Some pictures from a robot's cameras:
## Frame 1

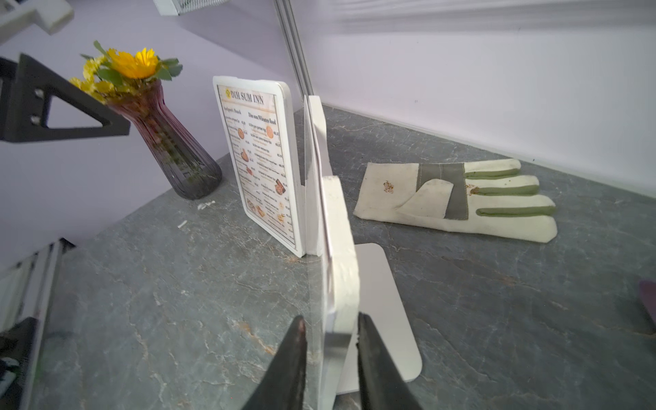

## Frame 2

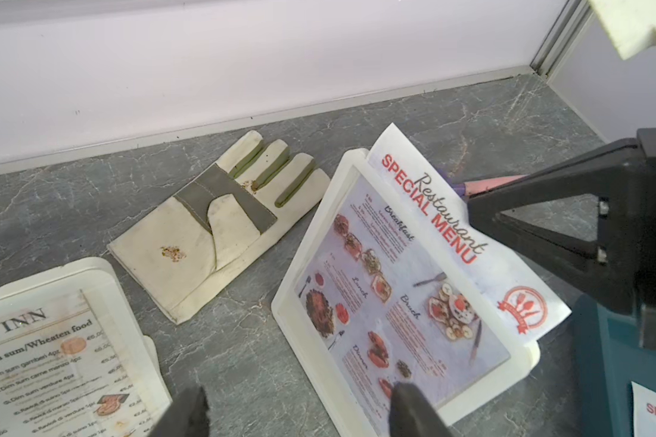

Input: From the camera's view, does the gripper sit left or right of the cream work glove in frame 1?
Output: left
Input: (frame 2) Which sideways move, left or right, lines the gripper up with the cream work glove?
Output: left
